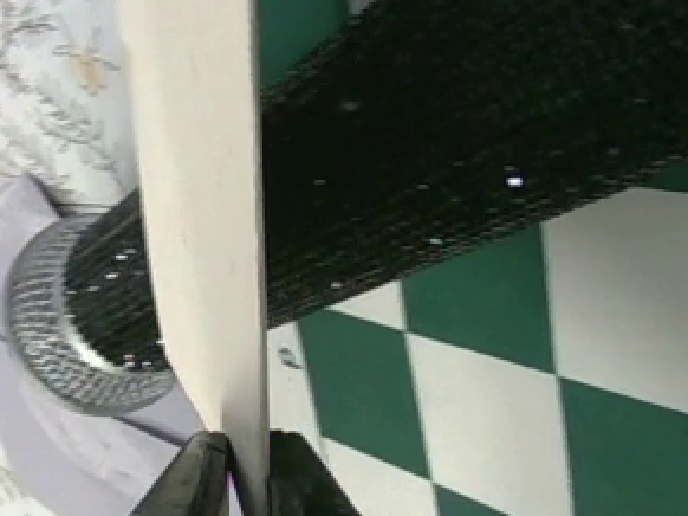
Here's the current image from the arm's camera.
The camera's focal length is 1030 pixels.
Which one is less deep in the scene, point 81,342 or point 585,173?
point 585,173
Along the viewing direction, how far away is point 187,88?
4.9 inches
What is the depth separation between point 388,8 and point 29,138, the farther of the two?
6.9 inches
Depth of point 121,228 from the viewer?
8.1 inches
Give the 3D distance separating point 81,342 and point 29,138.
4.2 inches
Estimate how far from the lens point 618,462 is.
7.1 inches
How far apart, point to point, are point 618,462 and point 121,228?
4.1 inches
